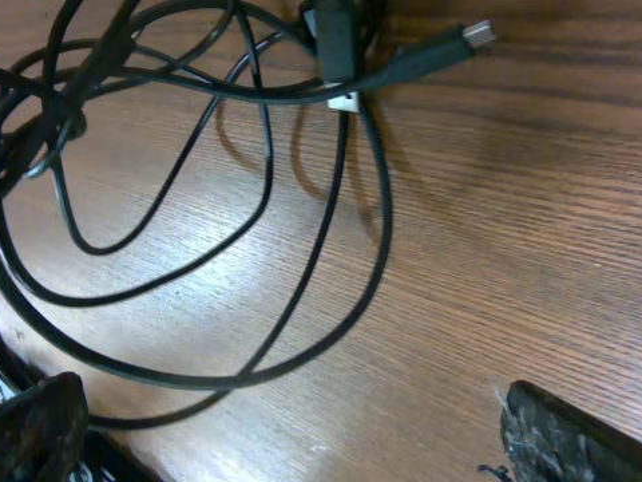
From where the picture was taken, point (416, 230) is about 16.9 centimetres away.
From where the picture was taken, point (537, 181) is about 14.1 centimetres away.
From where the picture was taken, point (595, 54) is about 12.5 centimetres away.
From where the picture was taken, point (638, 308) is about 13.5 centimetres away.
From where the picture was taken, point (177, 244) is about 25.7 centimetres away.
